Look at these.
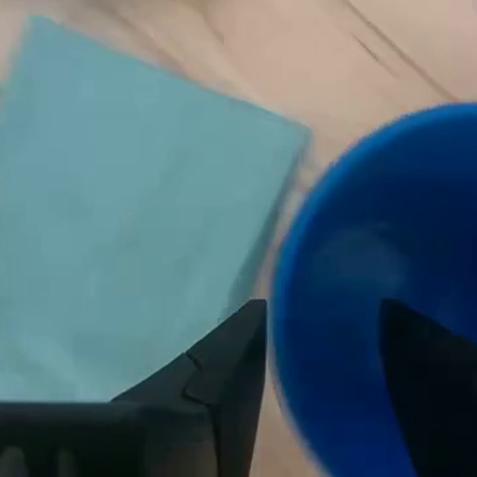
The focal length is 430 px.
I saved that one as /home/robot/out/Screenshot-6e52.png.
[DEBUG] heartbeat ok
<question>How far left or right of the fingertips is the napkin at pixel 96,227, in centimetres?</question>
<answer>8.4 centimeters to the left</answer>
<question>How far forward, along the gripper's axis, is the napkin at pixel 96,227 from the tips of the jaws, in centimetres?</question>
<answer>6.5 centimeters</answer>
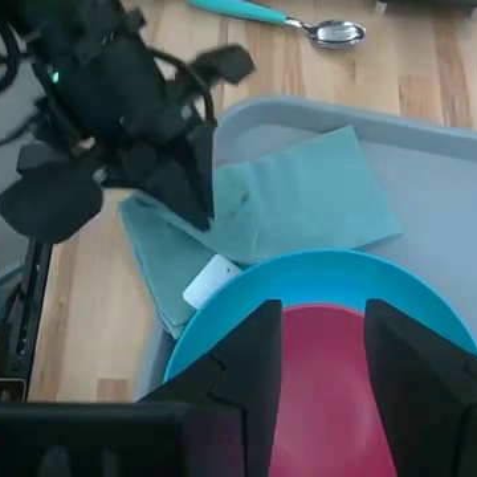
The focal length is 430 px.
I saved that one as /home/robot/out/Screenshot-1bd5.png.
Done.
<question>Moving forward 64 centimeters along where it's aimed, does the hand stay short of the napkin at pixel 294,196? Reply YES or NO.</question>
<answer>NO</answer>
